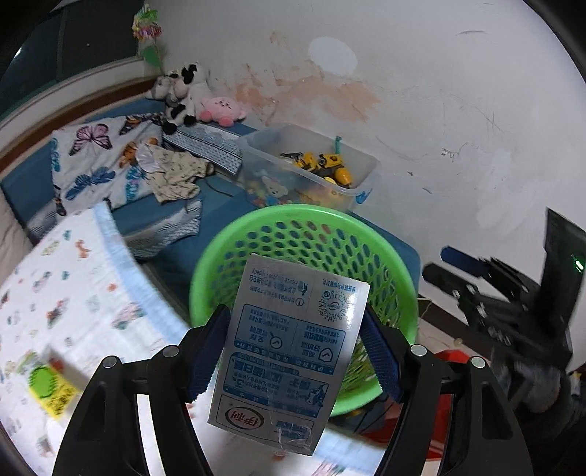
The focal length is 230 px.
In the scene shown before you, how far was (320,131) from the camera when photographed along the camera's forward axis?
2.818ft

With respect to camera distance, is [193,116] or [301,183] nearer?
[301,183]

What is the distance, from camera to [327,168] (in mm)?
792

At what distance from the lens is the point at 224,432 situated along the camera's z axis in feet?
0.563

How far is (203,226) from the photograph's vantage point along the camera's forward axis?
791 millimetres

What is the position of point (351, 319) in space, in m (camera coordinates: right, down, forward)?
(0.027, 0.031, 0.096)

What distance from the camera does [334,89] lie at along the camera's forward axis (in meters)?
0.709

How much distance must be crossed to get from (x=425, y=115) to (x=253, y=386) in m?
0.874

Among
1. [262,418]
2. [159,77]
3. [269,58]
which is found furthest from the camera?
[159,77]

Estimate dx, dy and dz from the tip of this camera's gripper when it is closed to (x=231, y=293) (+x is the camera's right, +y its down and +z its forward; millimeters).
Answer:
(-86, 27, 179)

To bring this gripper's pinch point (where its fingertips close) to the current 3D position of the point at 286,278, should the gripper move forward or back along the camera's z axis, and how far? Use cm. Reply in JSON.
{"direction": "back", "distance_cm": 2.8}

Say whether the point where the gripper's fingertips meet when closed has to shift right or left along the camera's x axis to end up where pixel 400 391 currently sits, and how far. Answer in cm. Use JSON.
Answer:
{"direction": "right", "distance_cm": 3.8}

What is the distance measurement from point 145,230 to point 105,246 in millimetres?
496

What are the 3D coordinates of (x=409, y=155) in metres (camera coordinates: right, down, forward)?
(0.438, -0.352, 0.708)

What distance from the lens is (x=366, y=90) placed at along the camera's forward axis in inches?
25.44

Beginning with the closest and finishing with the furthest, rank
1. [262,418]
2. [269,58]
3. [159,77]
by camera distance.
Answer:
[262,418], [269,58], [159,77]

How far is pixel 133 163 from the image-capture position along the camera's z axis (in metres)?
0.797

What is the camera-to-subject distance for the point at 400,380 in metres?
0.063

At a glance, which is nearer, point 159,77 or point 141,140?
point 141,140

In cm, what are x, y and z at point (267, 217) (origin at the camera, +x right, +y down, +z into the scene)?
(-3.7, -4.8, 33.0)

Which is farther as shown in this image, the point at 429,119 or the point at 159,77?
the point at 159,77

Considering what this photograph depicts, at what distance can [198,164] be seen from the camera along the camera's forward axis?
36.39 inches

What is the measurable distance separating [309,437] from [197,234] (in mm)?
778

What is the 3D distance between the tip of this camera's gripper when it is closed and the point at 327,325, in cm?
3.9

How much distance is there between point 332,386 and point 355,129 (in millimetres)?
897

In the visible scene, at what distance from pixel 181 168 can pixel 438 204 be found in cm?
109.8

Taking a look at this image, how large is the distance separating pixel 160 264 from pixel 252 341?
0.697 metres
